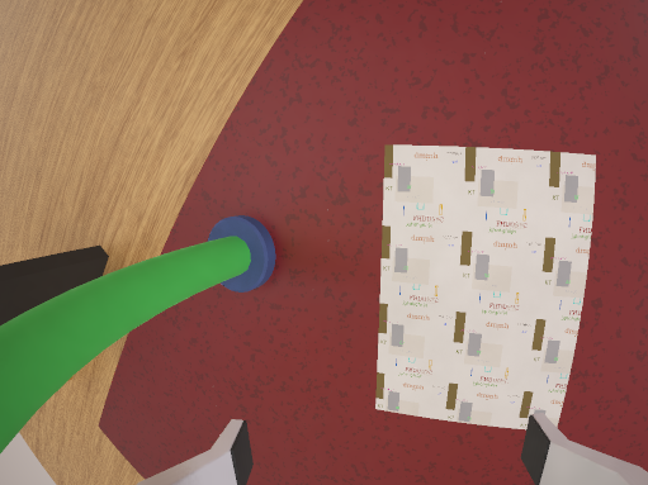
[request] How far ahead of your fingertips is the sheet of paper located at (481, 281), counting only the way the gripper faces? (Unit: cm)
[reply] 26.7 cm
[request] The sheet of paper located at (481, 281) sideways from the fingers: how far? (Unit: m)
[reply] right by 0.109 m
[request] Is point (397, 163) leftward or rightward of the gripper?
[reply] right
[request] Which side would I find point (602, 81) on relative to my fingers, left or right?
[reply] right
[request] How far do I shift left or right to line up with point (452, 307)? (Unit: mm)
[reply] right by 82 mm
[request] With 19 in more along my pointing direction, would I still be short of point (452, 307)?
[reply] no
